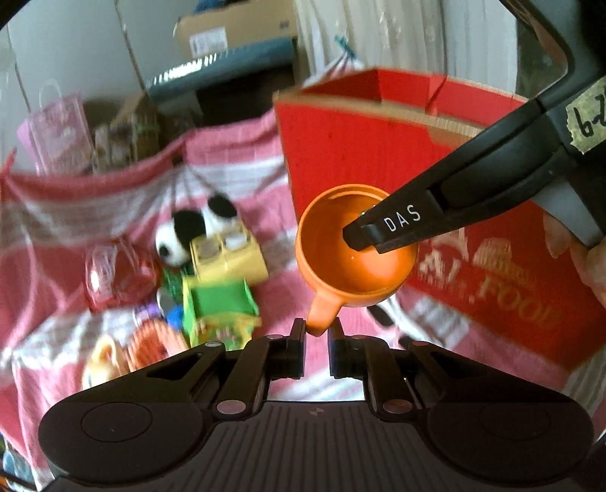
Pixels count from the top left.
Along the camera's viewing axis, the orange cup at 330,234 is 0.162 meters out.
In the comparison between the red cardboard box at 341,143 and the pink striped cloth at 235,158, the closer to the camera is the red cardboard box.
The direct distance between the red cardboard box at 341,143 and the orange cup at 330,234 works out to 0.191 meters.
Pixel 455,138 lies at roughly 0.217 meters from the camera.
The camera is separated from pixel 105,260 by 0.363 meters.
Seen from the camera, pixel 417,309 lies at a depth of 0.377 meters.
Between pixel 217,243 and the pink striped cloth at 235,158, the distance is 0.277 meters.
Of pixel 217,243 and pixel 98,97, the one farther from the camera is pixel 98,97.
